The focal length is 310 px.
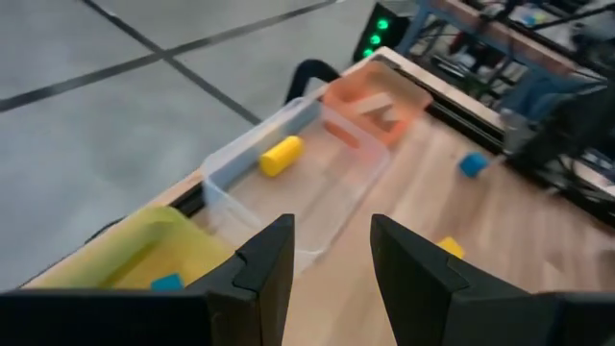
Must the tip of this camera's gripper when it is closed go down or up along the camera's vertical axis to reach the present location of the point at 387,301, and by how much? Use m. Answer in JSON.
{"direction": "down", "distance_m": 0.018}

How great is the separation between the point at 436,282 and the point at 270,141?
1.156 feet

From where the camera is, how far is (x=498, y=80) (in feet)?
8.482

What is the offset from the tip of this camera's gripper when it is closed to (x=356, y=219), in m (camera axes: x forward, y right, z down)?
(0.297, 0.052, 0.038)

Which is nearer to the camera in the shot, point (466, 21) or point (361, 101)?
point (361, 101)

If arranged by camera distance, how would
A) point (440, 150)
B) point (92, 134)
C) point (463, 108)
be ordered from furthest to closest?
point (92, 134)
point (463, 108)
point (440, 150)

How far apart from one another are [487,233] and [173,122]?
1549 mm

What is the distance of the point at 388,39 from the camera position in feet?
7.789

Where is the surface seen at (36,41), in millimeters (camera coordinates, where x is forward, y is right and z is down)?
(1692, -1500, -736)

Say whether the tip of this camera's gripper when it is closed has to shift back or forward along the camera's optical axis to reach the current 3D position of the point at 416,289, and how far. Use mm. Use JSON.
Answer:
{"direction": "back", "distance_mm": 36}

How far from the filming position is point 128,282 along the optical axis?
0.907ft

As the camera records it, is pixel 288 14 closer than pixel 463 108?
No

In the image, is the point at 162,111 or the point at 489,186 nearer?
the point at 489,186

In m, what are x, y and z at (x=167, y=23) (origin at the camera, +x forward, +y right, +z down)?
(2.223, -1.021, -1.098)

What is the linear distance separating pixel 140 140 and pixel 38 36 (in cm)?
97.9

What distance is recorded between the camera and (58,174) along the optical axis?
4.050 feet

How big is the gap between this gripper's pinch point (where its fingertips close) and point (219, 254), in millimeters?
177

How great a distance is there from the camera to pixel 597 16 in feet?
4.633

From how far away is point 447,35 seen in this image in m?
2.709

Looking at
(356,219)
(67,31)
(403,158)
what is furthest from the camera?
(67,31)

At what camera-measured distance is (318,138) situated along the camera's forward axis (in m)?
0.485

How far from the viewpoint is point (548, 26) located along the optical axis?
4.684 feet

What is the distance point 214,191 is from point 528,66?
158.9 cm

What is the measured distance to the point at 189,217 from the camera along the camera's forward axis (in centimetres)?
33.6

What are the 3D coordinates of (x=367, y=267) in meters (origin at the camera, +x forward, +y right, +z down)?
(0.363, 0.068, 0.107)

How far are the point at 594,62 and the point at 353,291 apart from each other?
1.664m

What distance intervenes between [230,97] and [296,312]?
1.762m
